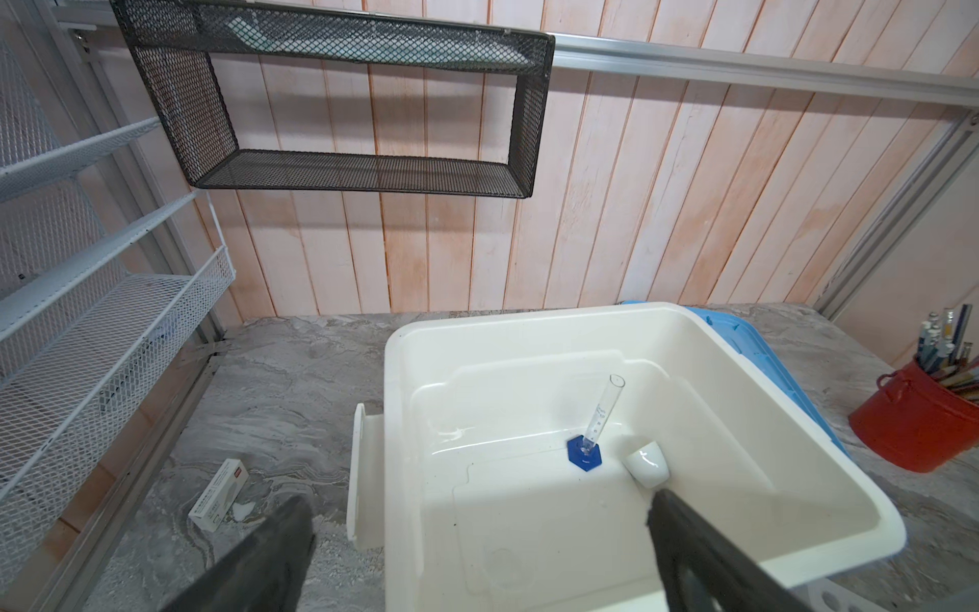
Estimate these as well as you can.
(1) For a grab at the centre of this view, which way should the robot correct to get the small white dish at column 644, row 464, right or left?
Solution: right
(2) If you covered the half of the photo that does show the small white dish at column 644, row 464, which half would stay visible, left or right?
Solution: left
